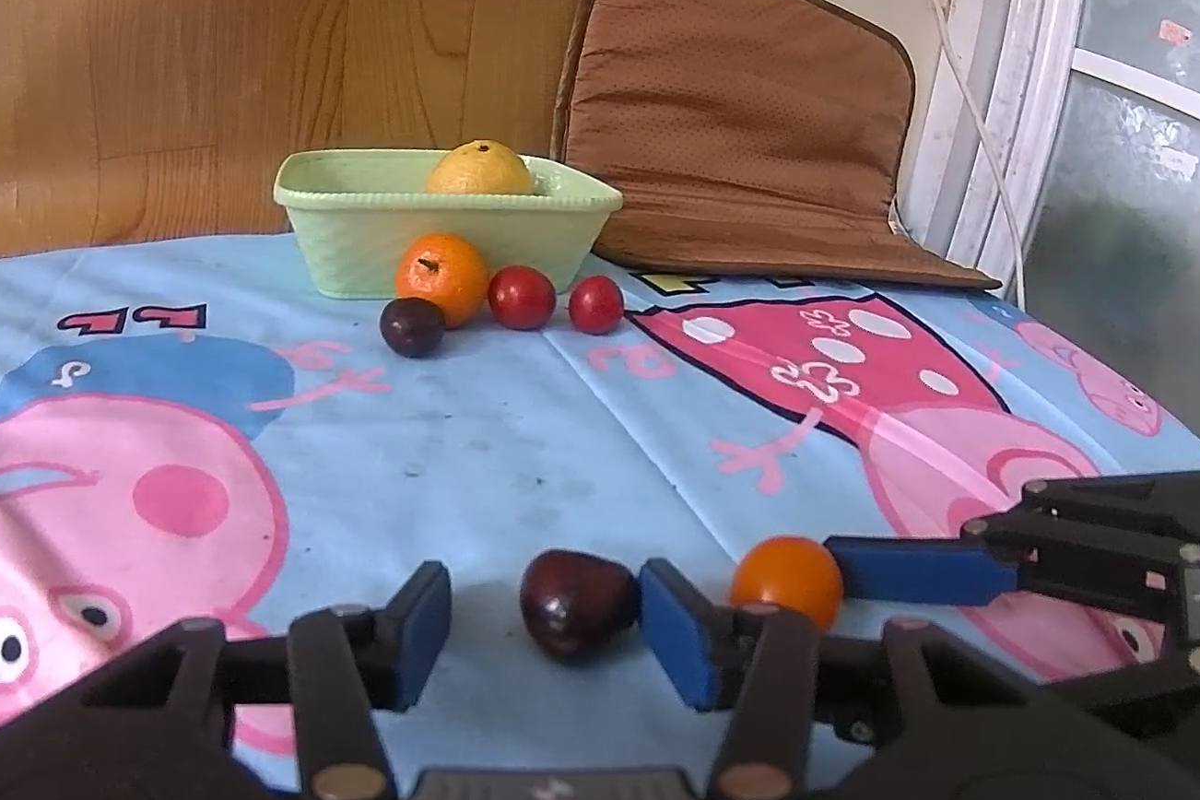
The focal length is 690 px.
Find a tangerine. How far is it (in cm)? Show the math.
Pixel: (440, 269)
Edges: (406, 253), (484, 300)
Size in the image = √((484 - 406)² + (300 - 253)²) = 91 px
Actual size ≈ 3.9 cm
Distance = focal length × actual size / size in the image = 690 × 3.9 / 91 = 29.6 cm
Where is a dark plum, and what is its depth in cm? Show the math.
Pixel: (578, 598)
Edges: (579, 552), (579, 657)
Size in the image = 657 - 552 = 105 px
Actual size ≈ 2.4 cm
Distance = focal length × actual size / size in the image = 690 × 2.4 / 105 = 15.8 cm
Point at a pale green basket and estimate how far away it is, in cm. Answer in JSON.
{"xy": [358, 207], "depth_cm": 27.8}
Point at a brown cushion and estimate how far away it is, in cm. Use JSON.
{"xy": [742, 111], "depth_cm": 50.7}
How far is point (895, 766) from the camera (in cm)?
5.5
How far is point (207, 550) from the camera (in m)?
0.166
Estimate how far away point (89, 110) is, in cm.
34.9
